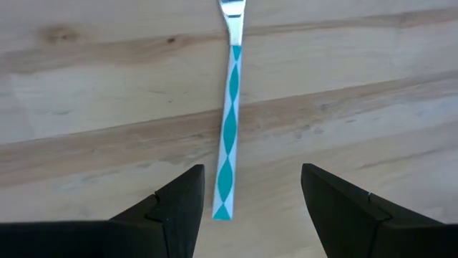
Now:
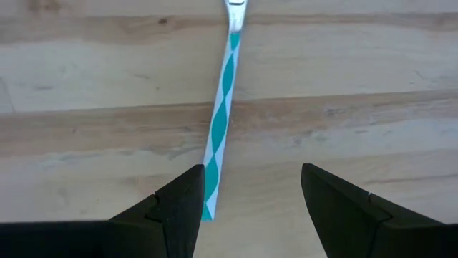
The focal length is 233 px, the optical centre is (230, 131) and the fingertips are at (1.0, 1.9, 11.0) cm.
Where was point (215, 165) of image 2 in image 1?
[229, 166]
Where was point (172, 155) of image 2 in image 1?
[187, 163]
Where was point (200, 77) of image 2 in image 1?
[207, 87]
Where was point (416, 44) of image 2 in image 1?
[387, 41]
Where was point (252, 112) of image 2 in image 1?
[256, 114]
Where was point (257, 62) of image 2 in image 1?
[256, 68]
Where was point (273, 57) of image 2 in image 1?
[270, 63]
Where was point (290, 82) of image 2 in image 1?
[287, 83]
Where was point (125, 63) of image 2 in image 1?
[138, 81]
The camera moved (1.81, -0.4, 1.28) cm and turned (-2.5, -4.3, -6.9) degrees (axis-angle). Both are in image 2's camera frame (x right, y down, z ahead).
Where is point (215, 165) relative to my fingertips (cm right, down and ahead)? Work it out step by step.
Same point in image 1: (229, 166)
Lens distortion: small
Corrected for the turn = (229, 166) rotated by (2.5, 4.3, 6.9) degrees = (243, 156)
Disparity in x = 243 − 215 = 28 px
Pixels from centre = 243 − 230 = 13 px
Depth = (focal length × move right − pixels from centre × move ahead) ÷ disparity = (233 × 1.81 − 13 × 1.28) ÷ 28 = (421.73 − 16.64) ÷ 28 = 405.09 ÷ 28 = 14.5 cm
Right of the camera = (x − centre x) × depth ÷ focal length = (215 − 230) × 14.5 ÷ 233 = -0.9 cm
Down from the camera = (y − centre y) × depth ÷ focal length = (165 − 131) × 14.5 ÷ 233 = 2.1 cm
Offset = (right, down, depth) − fingertips = (-0.9, 2.1, 14.5) − (1.0, 1.9, 11.0) = (-1.9, 0.2, 3.5) cm
Between the fingers? no
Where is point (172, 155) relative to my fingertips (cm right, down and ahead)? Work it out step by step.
Same point in image 1: (187, 163)
Lens distortion: small
Corrected for the turn = (187, 163) rotated by (2.5, 4.3, 6.9) degrees = (202, 148)
Disparity in x = 202 − 172 = 30 px
Pixels from centre = 202 − 230 = -28 px
Depth = (focal length × move right − pixels from centre × move ahead) ÷ disparity = (233 × 1.81 − (-28) × 1.28) ÷ 30 = (421.73 − (-35.84)) ÷ 30 = 457.57 ÷ 30 = 15.3 cm
Right of the camera = (x − centre x) × depth ÷ focal length = (172 − 230) × 15.3 ÷ 233 = -3.8 cm
Down from the camera = (y − centre y) × depth ÷ focal length = (155 − 131) × 15.3 ÷ 233 = 1.6 cm
Offset = (right, down, depth) − fingertips = (-3.8, 1.6, 15.3) − (1.0, 1.9, 11.0) = (-4.8, -0.3, 4.3) cm
Between the fingers? no
